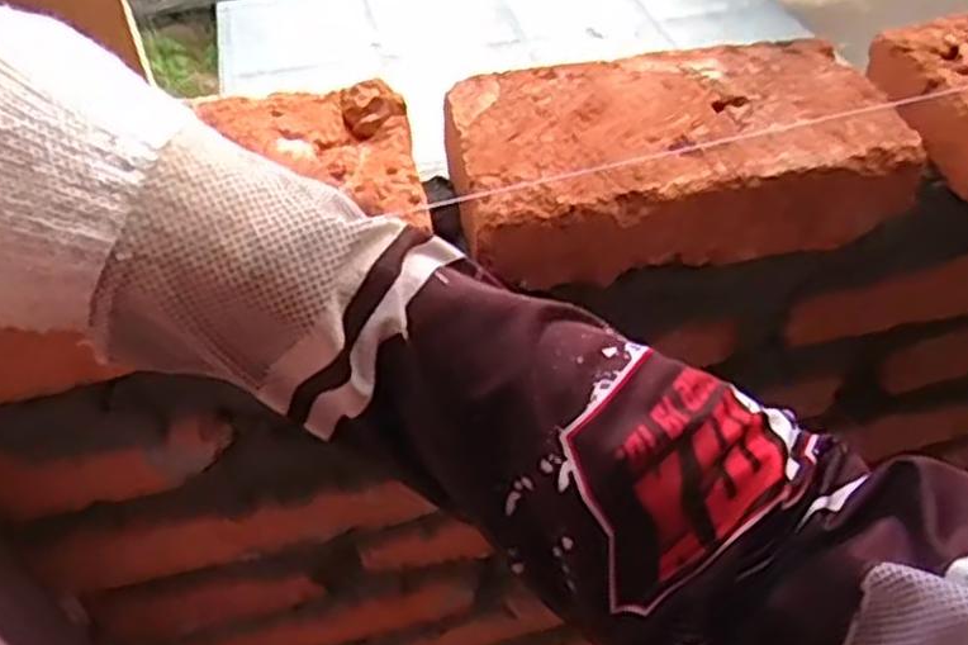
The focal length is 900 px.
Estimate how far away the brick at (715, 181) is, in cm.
41.1
